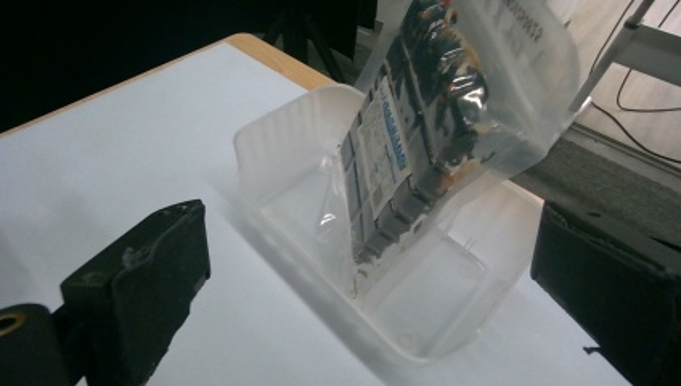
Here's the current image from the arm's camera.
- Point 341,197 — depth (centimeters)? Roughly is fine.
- The distance between the lens and point 341,197 is 37 cm.
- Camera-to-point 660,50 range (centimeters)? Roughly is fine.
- The estimated depth of point 660,50 from the camera is 121 cm.
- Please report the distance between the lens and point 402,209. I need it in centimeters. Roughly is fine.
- The camera is separated from point 402,209 by 22 cm.
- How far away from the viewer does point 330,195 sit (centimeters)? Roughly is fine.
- The camera's distance to point 330,195 comes out to 37 cm.
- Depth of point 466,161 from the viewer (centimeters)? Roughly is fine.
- Point 466,161 lies at roughly 18 cm from the camera.
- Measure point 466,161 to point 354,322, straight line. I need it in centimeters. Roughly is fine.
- The real-world distance between point 466,161 and point 354,322 is approximately 18 cm.
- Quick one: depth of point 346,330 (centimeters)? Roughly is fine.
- Seen from the camera, point 346,330 lies at a depth of 29 cm.
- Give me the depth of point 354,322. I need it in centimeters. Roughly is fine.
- The z-distance from the camera to point 354,322 is 29 cm.
